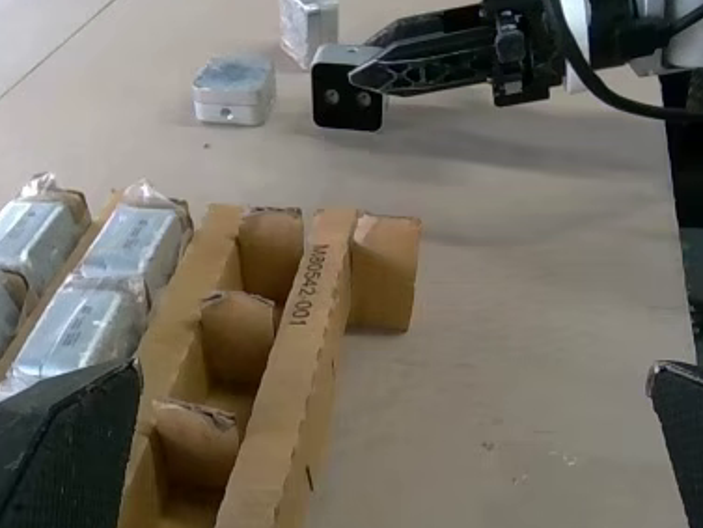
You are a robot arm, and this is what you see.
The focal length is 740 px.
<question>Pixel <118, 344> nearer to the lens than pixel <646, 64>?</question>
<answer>yes</answer>
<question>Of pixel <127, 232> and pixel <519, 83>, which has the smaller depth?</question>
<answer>pixel <127, 232></answer>
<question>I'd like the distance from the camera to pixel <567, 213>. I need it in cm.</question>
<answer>33.9cm</answer>
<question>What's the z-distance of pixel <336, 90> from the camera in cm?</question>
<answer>39.3cm</answer>
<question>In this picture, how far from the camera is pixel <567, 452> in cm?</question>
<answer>23.7cm</answer>
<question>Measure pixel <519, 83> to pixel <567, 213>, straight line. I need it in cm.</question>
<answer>7.2cm</answer>
